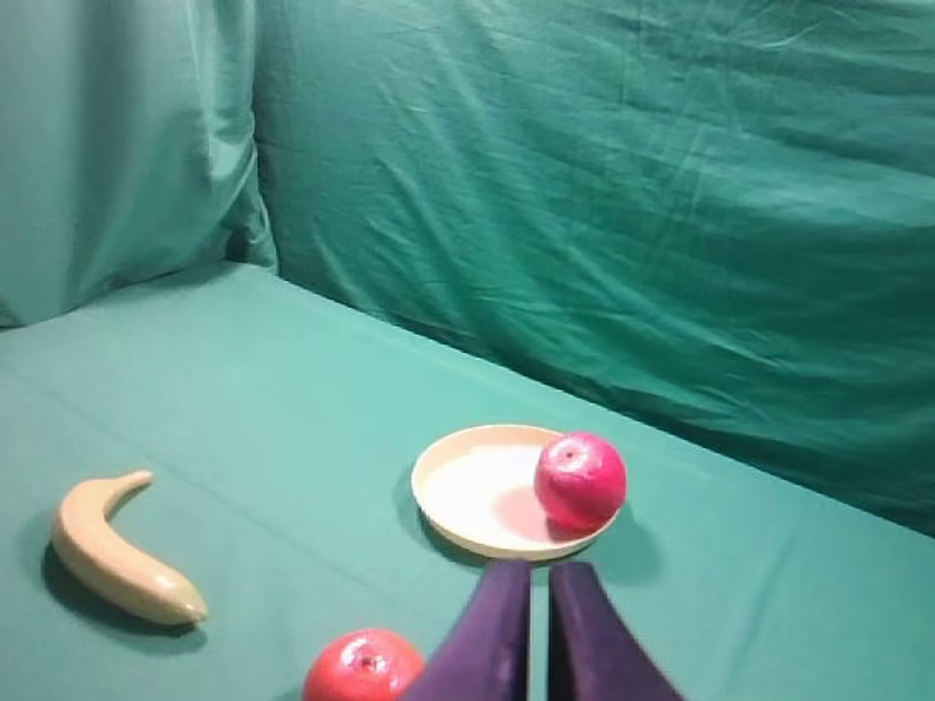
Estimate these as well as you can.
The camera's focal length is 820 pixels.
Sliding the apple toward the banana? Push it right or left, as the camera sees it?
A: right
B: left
B: left
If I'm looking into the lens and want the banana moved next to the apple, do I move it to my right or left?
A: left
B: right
A: left
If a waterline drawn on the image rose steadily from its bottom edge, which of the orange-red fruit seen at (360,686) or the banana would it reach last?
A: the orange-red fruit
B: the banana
B: the banana
